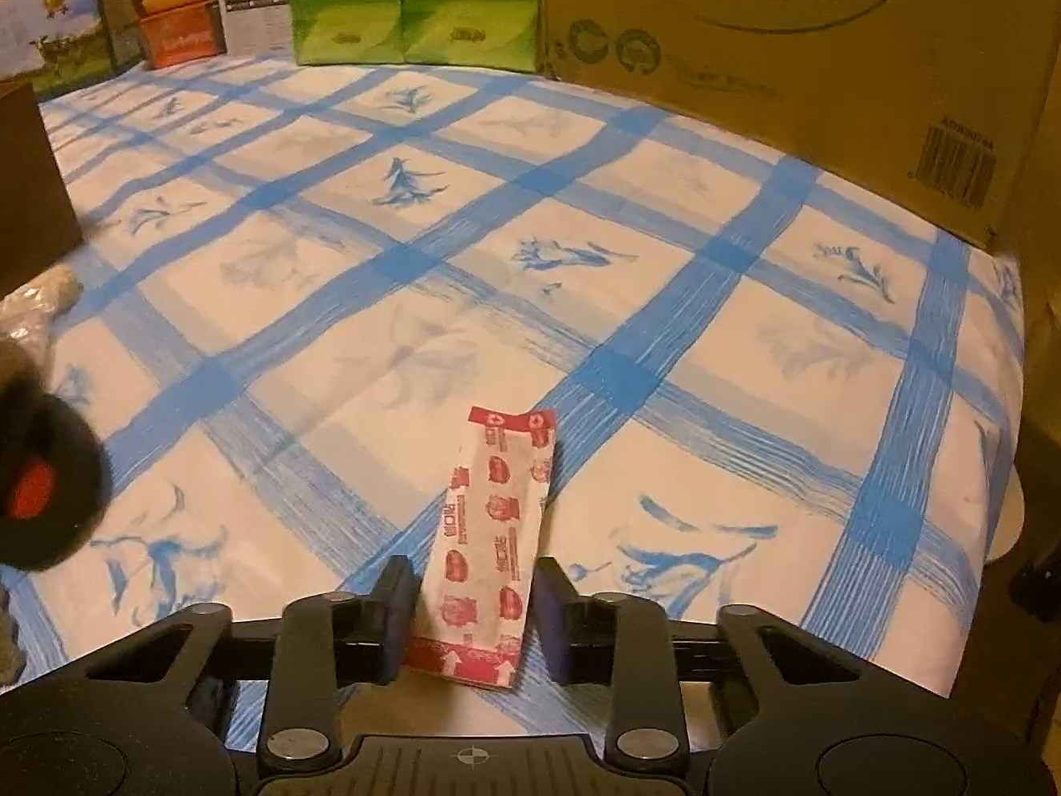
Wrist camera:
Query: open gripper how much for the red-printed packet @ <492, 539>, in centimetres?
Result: 2.6 cm.
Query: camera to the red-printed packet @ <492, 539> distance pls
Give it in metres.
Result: 0.148 m.
